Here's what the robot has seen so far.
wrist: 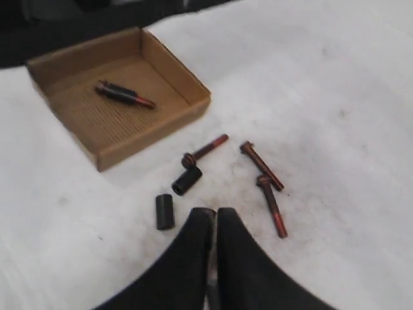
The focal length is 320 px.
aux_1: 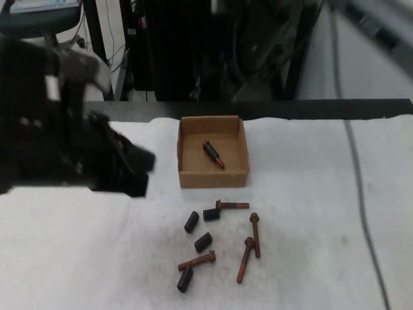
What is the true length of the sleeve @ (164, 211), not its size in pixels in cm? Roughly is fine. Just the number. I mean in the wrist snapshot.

4

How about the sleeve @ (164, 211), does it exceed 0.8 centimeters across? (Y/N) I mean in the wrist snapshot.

Y

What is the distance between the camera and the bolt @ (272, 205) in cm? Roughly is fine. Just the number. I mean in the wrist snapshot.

36

